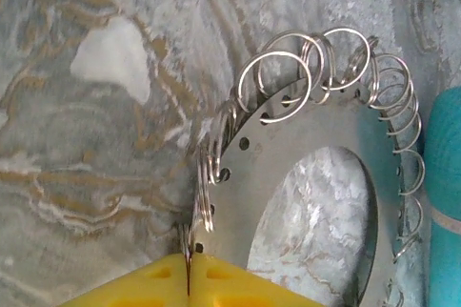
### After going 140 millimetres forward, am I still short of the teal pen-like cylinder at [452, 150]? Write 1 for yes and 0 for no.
0

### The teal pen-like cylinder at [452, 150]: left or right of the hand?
For alignment with the teal pen-like cylinder at [452, 150], the direction of travel is right.

